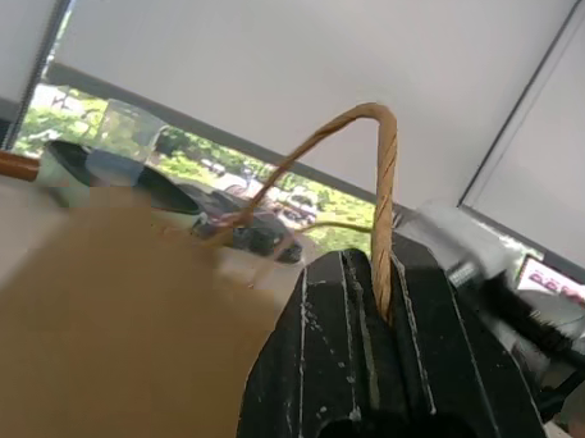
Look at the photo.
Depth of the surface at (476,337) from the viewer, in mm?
The surface at (476,337) sits about 63 millimeters away.

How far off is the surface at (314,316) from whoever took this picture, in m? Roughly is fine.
Roughly 0.07 meters from the viewpoint.

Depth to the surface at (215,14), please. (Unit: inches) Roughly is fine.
Estimated at 34 inches.

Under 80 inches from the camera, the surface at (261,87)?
Yes

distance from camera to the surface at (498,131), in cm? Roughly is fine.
Somewhere near 154 centimeters.

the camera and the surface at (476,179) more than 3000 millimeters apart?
No

